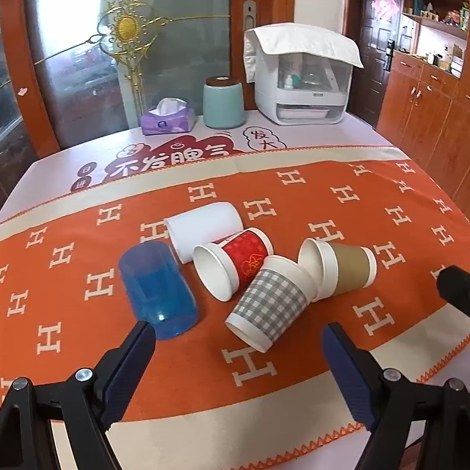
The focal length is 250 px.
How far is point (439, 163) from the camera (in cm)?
141.5
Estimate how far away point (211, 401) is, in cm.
23.2
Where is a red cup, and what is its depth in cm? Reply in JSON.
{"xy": [226, 265], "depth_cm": 26.4}
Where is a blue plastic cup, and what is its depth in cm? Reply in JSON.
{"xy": [161, 298], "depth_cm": 25.1}
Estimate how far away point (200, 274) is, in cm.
31.8
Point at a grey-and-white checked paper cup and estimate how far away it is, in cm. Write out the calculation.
Position in the image: (282, 289)
Endpoints: (249, 285), (293, 321)
Size in pixels = sqrt((293 - 249)^2 + (321 - 285)^2) = 57 px
Physical size ≈ 6.0 cm
Distance from the camera = focal length * physical size / size in pixels = 250 * 6.0 / 57 = 26.3 cm
